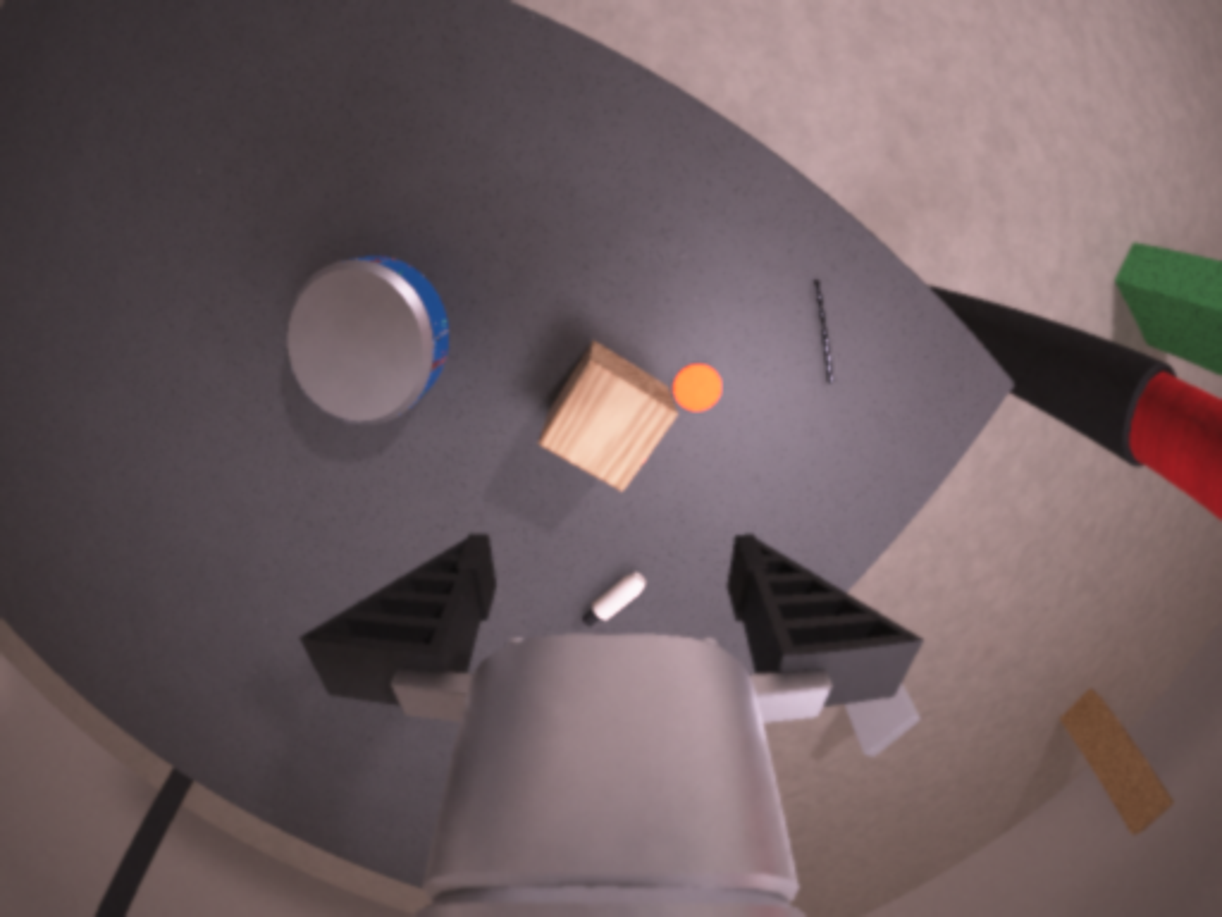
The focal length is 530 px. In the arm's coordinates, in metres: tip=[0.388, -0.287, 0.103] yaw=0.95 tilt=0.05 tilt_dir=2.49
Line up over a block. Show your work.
Block: pixel (607, 416)
Where the gripper would land: (611, 429)
Gap right in the picture ≈ -0.002 m
Gap up in the picture ≈ 0.006 m
Picture right, in the arm's axes = (cos(yaw), sin(yaw)) = (cos(0.95), sin(0.95)) = (0.582, 0.813)
Picture up, in the arm's axes = (-sin(yaw), cos(yaw)) = (-0.813, 0.582)
Move = gap right × picture right + gap up × picture up = -0.002 × (0.582, 0.813) + 0.006 × (-0.813, 0.582) = (-0.006, 0.002) m
Target = tip + move = (0.388, -0.287) + (-0.006, 0.002) = (0.382, -0.285) m
Distance to move = √((-0.006)² + 0.002²) = 0.006 m
Lined up before the move (within 0.02 m)? 0.006 < 0.02, so yes
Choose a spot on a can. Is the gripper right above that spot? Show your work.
Can: pixel (366, 337)
Where the gripper would land: (611, 429)
Gap right in the picture ≈ -0.117 m
Gap up in the picture ≈ 0.044 m
Picture right, in the arm's axes = (cos(yaw), sin(yaw)) = (cos(0.95), sin(0.95)) = (0.582, 0.813)
Picture up, in the arm's axes = (-sin(yaw), cos(yaw)) = (-0.813, 0.582)
Move = gap right × picture right + gap up × picture up = -0.117 × (0.582, 0.813) + 0.044 × (-0.813, 0.582) = (-0.104, -0.070) m
Target = tip + move = (0.388, -0.287) + (-0.104, -0.070) = (0.284, -0.357) m
Distance to move = √((-0.104)² + (-0.070)²) = 0.125 m
Lined up (within 0.02 m)? 0.125 ≥ 0.02, so no
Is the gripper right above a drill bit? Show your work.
Drill bit: pixel (824, 333)
Where the gripper would land: (611, 429)
Gap right in the picture ≈ 0.114 m
Gap up in the picture ≈ 0.041 m
Picture right, in the arm's axes = (cos(yaw), sin(yaw)) = (cos(0.95), sin(0.95)) = (0.582, 0.813)
Picture up, in the arm's axes = (-sin(yaw), cos(yaw)) = (-0.813, 0.582)
Move = gap right × picture right + gap up × picture up = 0.114 × (0.582, 0.813) + 0.041 × (-0.813, 0.582) = (0.033, 0.117) m
Target = tip + move = (0.388, -0.287) + (0.033, 0.117) = (0.421, -0.170) m
Distance to move = √(0.033² + 0.117²) = 0.122 m
Lined up (within 0.02 m)? 0.122 ≥ 0.02, so no
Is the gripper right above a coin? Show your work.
Coin: pixel (698, 388)
Where the gripper would land: (611, 429)
Gap right in the picture ≈ 0.046 m
Gap up in the picture ≈ 0.007 m
Picture right, in the arm's axes = (cos(yaw), sin(yaw)) = (cos(0.95), sin(0.95)) = (0.582, 0.813)
Picture up, in the arm's axes = (-sin(yaw), cos(yaw)) = (-0.813, 0.582)
Move = gap right × picture right + gap up × picture up = 0.046 × (0.582, 0.813) + 0.007 × (-0.813, 0.582) = (0.021, 0.041) m
Target = tip + move = (0.388, -0.287) + (0.021, 0.041) = (0.409, -0.246) m
Distance to move = √(0.021² + 0.041²) = 0.046 m
Lined up (within 0.02 m)? 0.046 ≥ 0.02, so no
